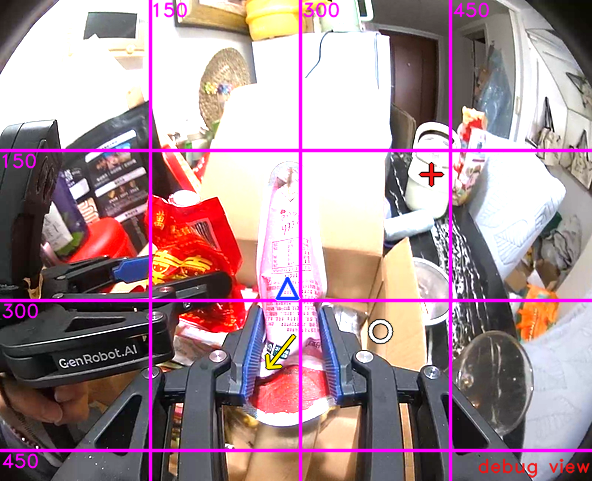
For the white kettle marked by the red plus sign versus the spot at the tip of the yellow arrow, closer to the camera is the spot at the tip of the yellow arrow.
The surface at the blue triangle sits 11.4 cm from the camera.
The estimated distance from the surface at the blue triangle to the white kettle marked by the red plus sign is 37.8 cm.
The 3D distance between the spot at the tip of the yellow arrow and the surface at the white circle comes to 12.6 cm.
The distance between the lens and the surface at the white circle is 18.4 cm.
